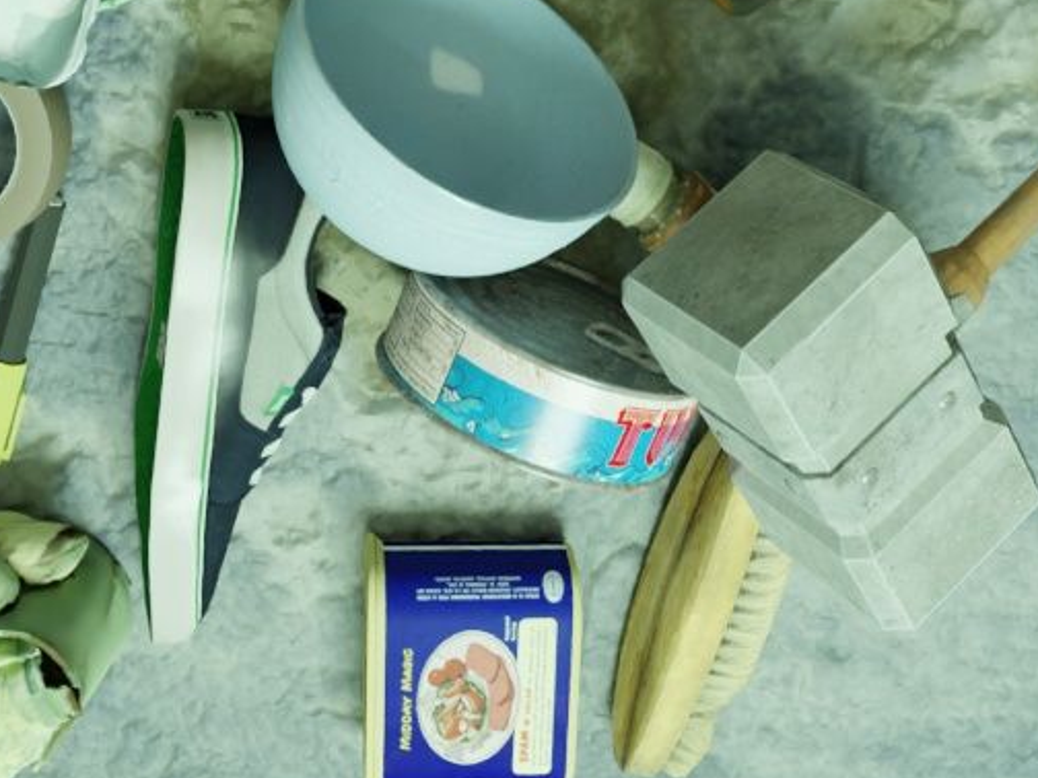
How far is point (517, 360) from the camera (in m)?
0.74
